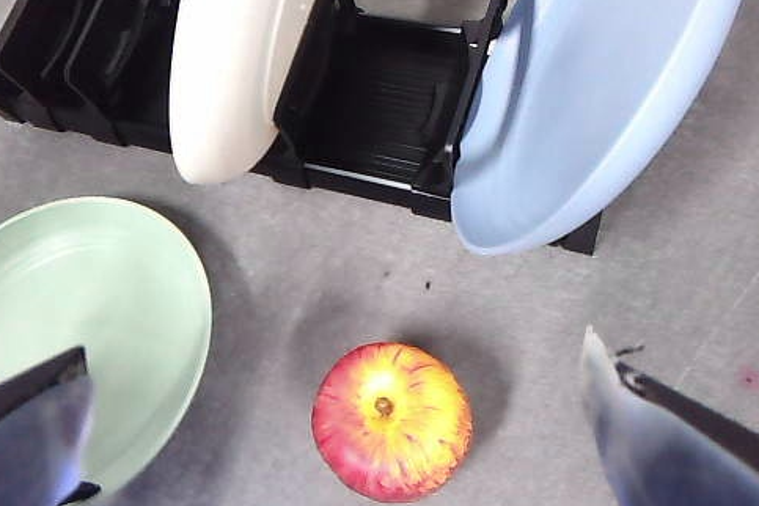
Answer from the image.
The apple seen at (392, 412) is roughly 6.9cm across.
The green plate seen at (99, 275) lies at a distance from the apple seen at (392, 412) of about 22.0cm.
